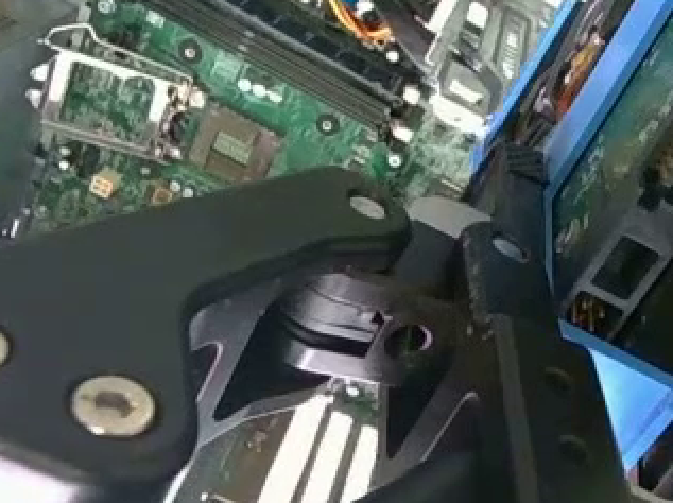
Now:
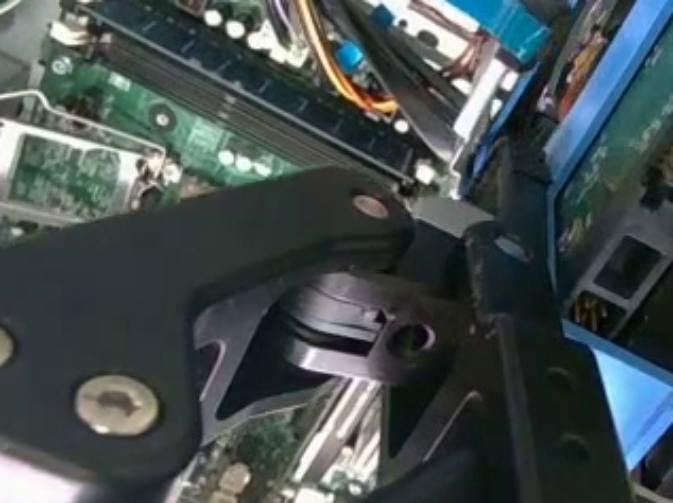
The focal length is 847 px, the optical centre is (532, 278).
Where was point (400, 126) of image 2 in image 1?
[391, 55]
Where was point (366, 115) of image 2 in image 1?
[362, 45]
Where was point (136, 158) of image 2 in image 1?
[168, 85]
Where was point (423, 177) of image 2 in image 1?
[410, 98]
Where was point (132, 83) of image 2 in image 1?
[166, 21]
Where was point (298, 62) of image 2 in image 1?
out of view
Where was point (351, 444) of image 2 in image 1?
hidden
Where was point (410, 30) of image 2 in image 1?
out of view
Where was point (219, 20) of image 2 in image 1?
out of view
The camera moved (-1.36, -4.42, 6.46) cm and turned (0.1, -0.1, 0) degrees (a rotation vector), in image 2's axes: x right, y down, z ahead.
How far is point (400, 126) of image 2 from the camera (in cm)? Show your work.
In image 1: (391, 55)
Lens distortion: small
With the camera's turn undone = (391, 55) rotated by (-0.1, 0.1, 0) degrees = (393, 57)
Shift in y = 57 - 126 = -69 px
Pixels from centre = 57 - 278 = -221 px
Depth = (focal length × move down - pixels from centre × move ahead) / shift = (847 × (-4.42) - (-221) × 6.46) / (-69) = (-3743.74 - (-1427.66)) / (-69) = -2316.08 / (-69) = 33.6 cm
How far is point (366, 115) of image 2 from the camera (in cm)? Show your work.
In image 1: (362, 45)
Lens distortion: small
With the camera's turn undone = (362, 45) rotated by (-0.1, 0.1, 0) degrees = (364, 47)
Shift in y = 47 - 115 = -68 px
Pixels from centre = 47 - 278 = -231 px
Depth = (focal length × move down - pixels from centre × move ahead) / shift = (847 × (-4.42) - (-231) × 6.46) / (-68) = (-3743.74 - (-1492.26)) / (-68) = -2251.48 / (-68) = 33.1 cm
